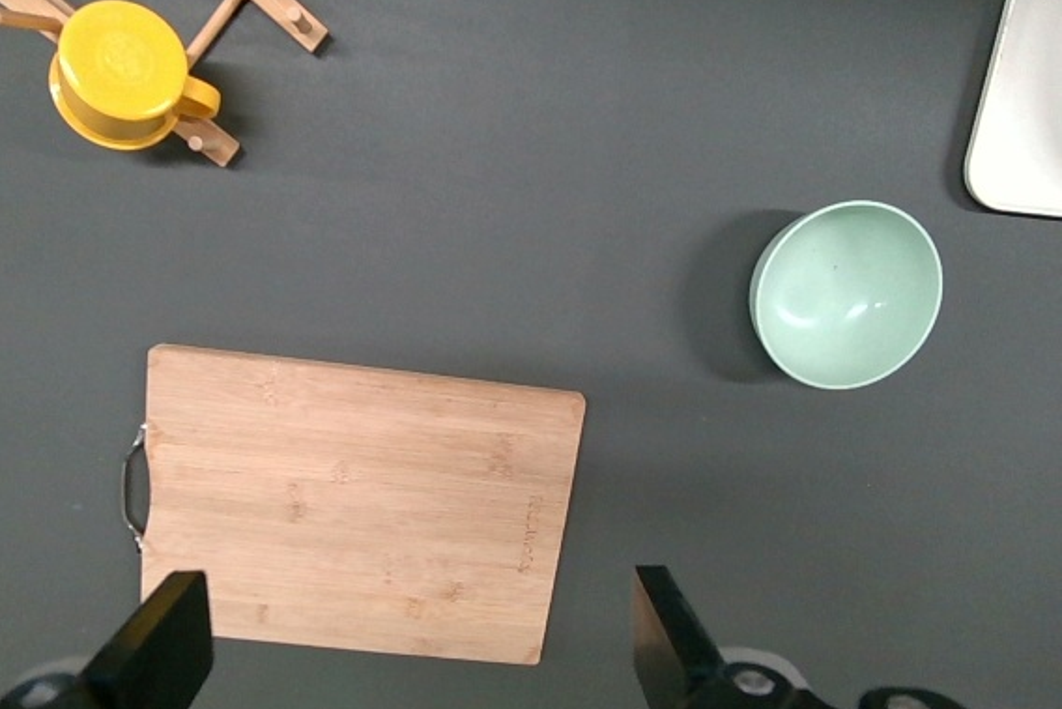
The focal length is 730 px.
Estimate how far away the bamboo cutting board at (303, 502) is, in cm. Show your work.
True size ≈ 32.4 cm
Endpoints: (152, 485), (561, 532)
Apparent size = sqrt((561 - 152)^2 + (532 - 485)^2) = 412 px
Depth = focal length * true size / apparent size = 730 * 32.4 / 412 = 57.4 cm
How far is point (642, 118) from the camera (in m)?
0.527
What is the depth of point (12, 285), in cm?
53.4
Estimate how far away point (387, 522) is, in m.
0.575
